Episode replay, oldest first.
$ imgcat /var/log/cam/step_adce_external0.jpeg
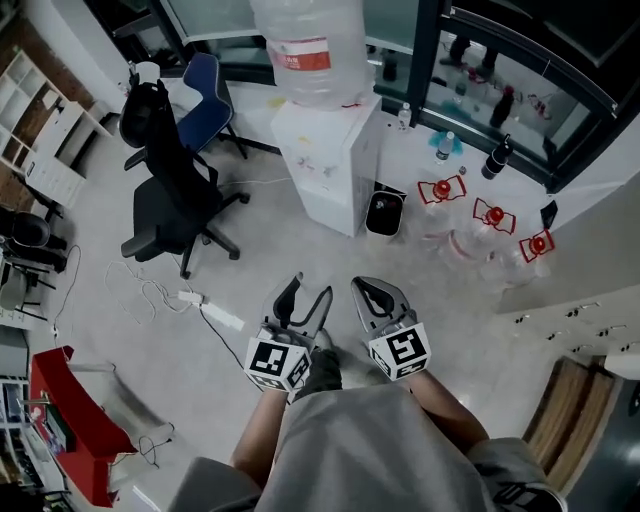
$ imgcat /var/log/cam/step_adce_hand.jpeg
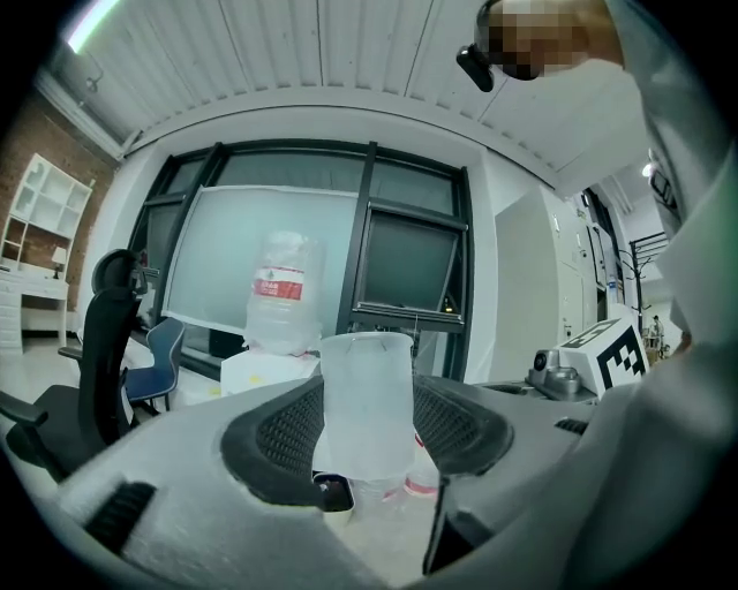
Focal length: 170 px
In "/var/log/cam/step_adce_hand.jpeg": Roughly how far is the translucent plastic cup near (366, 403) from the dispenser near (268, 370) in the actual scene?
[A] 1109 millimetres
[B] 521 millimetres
[B] 521 millimetres
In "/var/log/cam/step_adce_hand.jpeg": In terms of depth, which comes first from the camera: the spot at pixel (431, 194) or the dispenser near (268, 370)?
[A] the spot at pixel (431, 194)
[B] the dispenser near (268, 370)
[B] the dispenser near (268, 370)
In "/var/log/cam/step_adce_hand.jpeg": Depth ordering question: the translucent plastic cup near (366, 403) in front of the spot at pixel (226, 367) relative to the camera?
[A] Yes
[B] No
[A] Yes
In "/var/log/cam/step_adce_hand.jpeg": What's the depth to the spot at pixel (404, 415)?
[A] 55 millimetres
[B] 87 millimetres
[B] 87 millimetres
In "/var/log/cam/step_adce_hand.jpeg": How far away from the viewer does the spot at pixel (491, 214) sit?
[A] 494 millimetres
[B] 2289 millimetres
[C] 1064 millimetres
[C] 1064 millimetres
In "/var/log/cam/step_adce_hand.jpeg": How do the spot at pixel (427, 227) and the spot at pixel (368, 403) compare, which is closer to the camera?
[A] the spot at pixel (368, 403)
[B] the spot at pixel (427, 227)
[A] the spot at pixel (368, 403)
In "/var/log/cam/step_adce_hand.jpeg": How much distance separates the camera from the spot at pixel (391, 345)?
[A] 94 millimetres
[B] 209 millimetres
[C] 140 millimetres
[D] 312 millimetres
[A] 94 millimetres
